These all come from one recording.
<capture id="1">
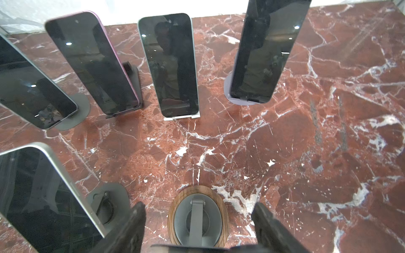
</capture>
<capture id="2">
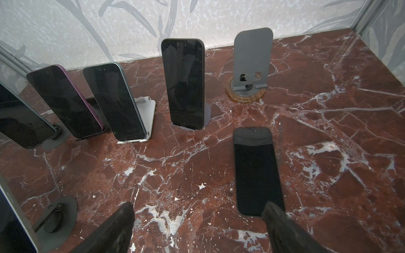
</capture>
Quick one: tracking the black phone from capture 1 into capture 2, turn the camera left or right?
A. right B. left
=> A.
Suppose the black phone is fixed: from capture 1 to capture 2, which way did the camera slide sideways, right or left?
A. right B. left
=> B.
